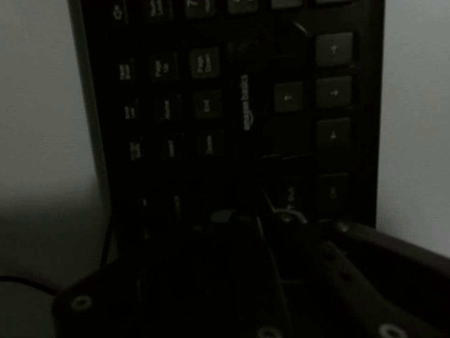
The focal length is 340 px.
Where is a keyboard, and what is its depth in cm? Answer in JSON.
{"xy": [232, 83], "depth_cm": 16.2}
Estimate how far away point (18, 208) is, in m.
0.22
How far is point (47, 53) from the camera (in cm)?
19.3
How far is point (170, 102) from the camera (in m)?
0.17
